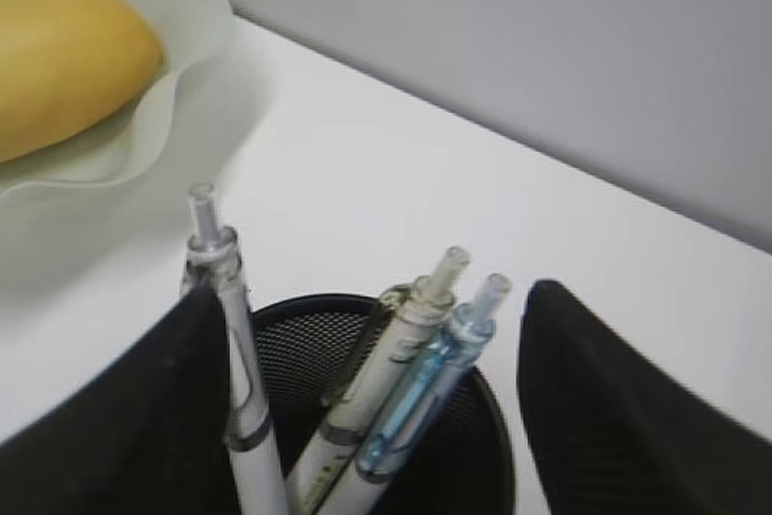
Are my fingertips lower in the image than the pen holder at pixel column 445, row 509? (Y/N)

N

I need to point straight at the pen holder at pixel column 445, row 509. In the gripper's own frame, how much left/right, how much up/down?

right by 1.8 cm, then down by 8.4 cm

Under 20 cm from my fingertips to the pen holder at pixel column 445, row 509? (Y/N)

Y

